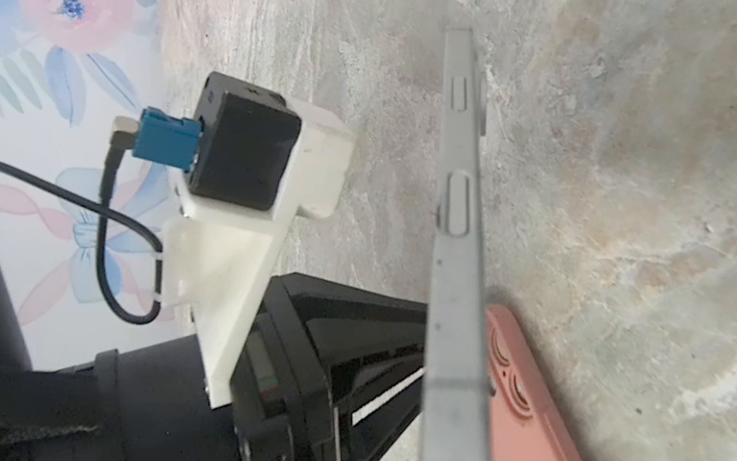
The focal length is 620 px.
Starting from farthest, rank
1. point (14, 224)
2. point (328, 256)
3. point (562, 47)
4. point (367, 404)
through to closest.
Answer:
point (14, 224) > point (328, 256) > point (367, 404) > point (562, 47)

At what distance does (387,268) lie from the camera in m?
0.34

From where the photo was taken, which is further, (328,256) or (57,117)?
(57,117)

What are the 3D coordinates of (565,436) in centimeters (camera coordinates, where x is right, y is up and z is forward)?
(7.3, -6.9, 22.7)

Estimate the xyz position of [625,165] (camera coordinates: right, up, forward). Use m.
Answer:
(0.086, 0.020, 0.199)

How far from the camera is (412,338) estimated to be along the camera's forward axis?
0.814ft

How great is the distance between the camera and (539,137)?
233mm

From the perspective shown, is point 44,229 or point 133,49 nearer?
point 44,229

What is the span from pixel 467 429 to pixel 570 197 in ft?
0.51

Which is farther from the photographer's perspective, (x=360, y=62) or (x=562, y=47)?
(x=360, y=62)

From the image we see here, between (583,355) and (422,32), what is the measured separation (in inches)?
6.32

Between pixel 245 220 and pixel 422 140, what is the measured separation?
130mm

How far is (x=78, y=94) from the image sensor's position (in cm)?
76.5

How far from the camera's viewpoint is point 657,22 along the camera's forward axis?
0.18 metres

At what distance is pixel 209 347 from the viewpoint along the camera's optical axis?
21.2cm

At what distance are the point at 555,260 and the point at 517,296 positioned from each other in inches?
1.06

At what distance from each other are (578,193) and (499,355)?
2.77 inches

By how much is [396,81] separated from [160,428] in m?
0.18

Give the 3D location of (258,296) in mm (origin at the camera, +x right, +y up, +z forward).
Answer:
(-32, -18, 203)

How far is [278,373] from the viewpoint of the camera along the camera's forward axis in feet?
0.69

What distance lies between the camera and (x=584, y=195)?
0.21 m

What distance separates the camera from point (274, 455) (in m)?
0.20

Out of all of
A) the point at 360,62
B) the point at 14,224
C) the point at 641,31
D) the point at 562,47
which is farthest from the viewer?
the point at 14,224
